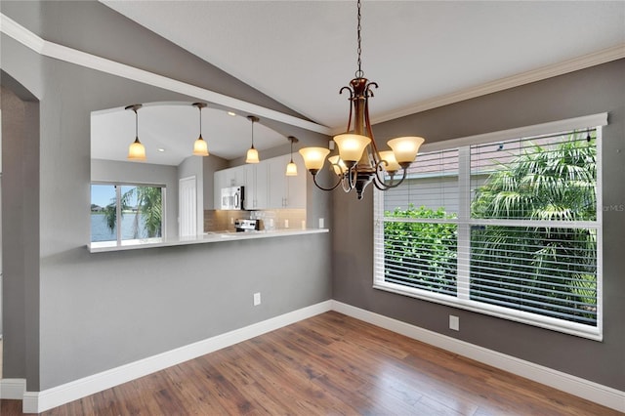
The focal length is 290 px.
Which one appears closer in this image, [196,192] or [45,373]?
[45,373]

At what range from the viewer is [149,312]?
8.20ft

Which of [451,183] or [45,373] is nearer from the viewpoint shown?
[45,373]

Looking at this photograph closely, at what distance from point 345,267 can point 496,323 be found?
70.8 inches

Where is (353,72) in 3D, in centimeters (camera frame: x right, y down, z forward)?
(37, -124, 268)

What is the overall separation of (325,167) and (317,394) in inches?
102

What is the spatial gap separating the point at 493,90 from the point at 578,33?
673 millimetres

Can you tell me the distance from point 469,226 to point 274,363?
7.33 feet

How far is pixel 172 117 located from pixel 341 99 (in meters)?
2.57

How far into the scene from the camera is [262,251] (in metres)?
3.33

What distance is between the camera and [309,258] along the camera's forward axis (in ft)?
12.5

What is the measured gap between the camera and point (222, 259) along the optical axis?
2979mm

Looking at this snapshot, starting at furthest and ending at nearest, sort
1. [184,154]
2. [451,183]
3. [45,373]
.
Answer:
[184,154], [451,183], [45,373]

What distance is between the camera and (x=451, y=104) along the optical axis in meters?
2.88

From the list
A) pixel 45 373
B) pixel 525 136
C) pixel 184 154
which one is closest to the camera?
pixel 45 373

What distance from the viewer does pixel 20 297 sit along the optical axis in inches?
84.1

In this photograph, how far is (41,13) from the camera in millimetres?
1987

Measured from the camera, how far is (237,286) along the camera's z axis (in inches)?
122

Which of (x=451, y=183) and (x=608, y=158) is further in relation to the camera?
(x=451, y=183)

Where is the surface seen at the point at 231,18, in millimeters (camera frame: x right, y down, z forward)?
(-608, -1434, 2203)

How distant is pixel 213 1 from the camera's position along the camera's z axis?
2080 mm

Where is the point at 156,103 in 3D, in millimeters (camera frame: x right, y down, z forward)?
(-1352, -911, 2533)

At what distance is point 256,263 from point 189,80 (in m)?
1.95
